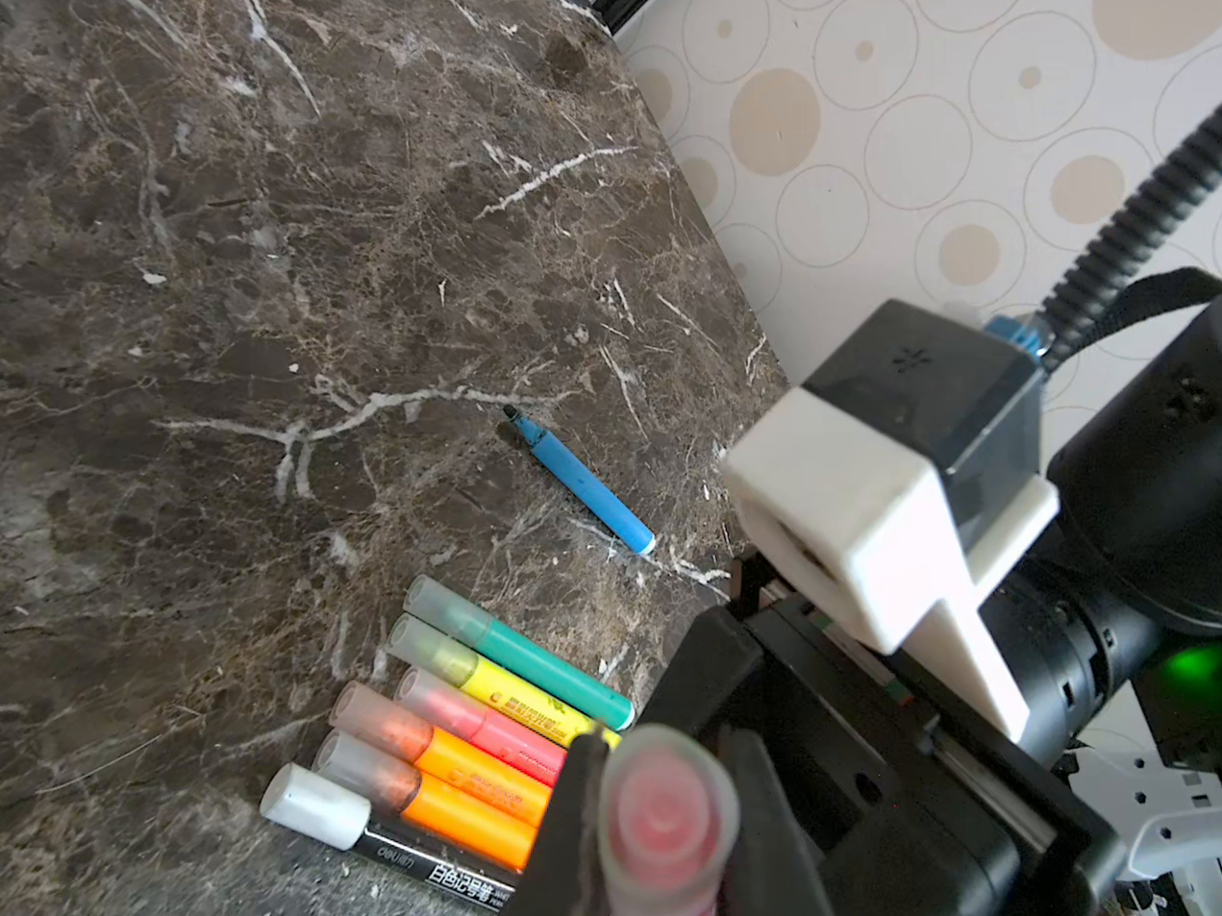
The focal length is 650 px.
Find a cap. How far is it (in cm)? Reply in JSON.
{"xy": [307, 802], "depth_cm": 21.0}
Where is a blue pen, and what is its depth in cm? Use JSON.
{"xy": [537, 437], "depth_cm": 36.1}
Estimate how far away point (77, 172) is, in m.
0.243
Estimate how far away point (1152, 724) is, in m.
0.207
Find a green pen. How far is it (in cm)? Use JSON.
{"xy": [435, 602], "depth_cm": 27.4}
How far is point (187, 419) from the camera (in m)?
0.239
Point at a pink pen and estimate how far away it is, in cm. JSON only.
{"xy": [665, 790], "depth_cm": 7.4}
